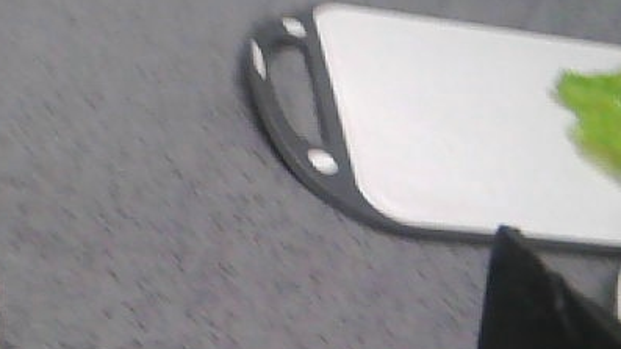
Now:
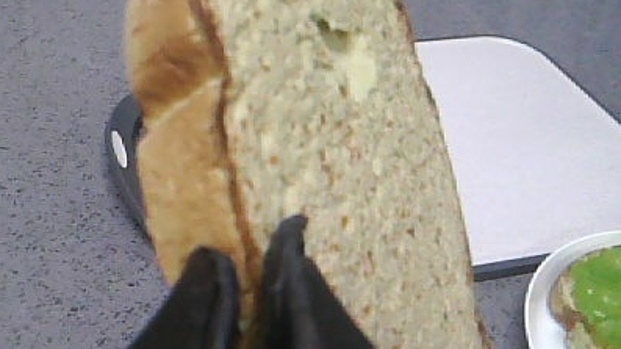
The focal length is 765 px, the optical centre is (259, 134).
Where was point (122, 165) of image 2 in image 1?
[258, 72]
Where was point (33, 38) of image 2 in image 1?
out of view
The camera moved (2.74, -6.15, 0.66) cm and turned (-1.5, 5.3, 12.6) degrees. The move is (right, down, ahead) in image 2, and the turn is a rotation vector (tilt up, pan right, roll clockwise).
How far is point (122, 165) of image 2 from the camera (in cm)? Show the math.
Same point in image 1: (258, 72)
Lens distortion: small
With the camera's turn undone = (258, 72) rotated by (1.5, -5.3, -12.6) degrees = (172, 61)
Disparity in y = 61 − 165 = -104 px
Pixels from centre = 61 − 134 = -73 px
Depth = (focal length × move down − pixels from centre × move ahead) / disparity = (765 × (-6.15) − (-73) × 0.66) / (-104) = (-4704.75 − (-48.18)) / (-104) = -4656.57 / (-104) = 44.8 cm
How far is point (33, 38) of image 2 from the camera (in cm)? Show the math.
Same point in image 1: out of view, so can't triangulate
Depth by eye ≈ 59.8 cm
